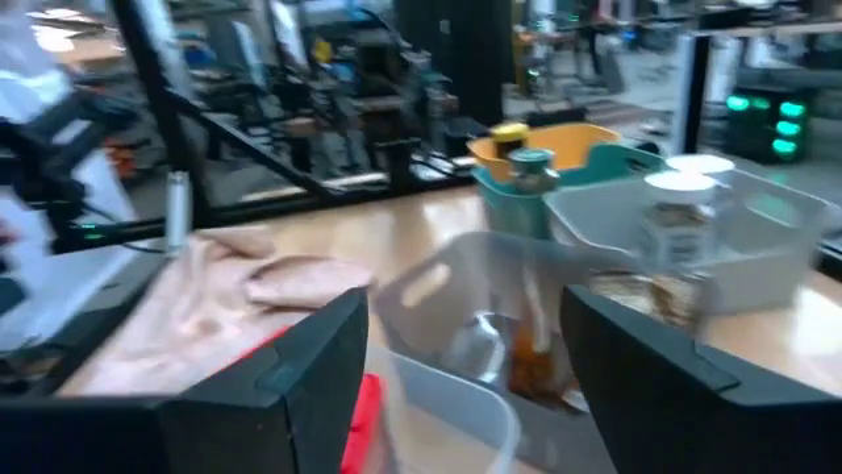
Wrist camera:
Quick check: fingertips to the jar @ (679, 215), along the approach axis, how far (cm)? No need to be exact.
roughly 22 cm
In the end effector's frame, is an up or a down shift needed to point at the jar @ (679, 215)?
down
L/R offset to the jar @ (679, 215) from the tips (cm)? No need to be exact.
right: 20 cm
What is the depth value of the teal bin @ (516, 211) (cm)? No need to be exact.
roughly 47 cm
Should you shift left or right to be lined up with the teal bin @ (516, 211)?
right
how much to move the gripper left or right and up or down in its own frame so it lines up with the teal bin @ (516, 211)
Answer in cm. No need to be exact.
right: 9 cm, down: 8 cm
